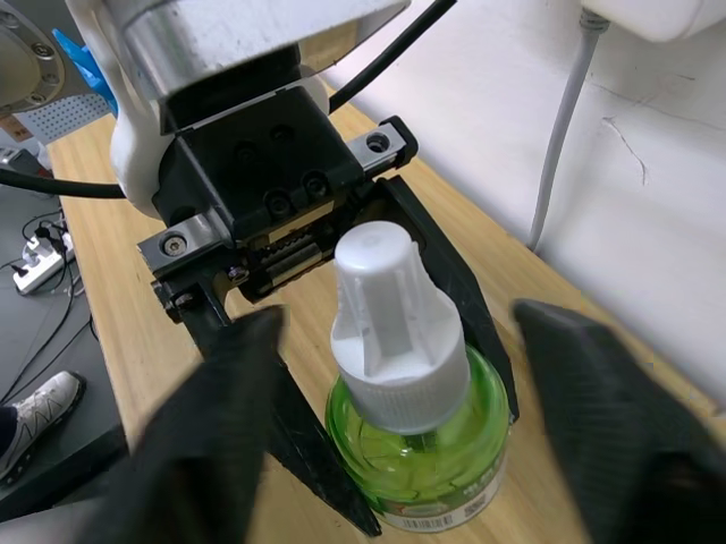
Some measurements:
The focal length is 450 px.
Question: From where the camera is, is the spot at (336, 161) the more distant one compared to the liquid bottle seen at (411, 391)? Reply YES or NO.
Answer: YES

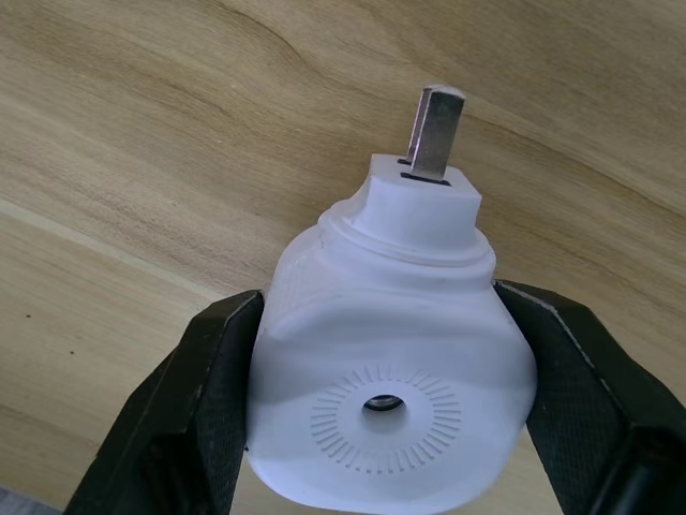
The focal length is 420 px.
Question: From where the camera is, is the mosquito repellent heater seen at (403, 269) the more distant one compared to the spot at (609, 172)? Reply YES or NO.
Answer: NO

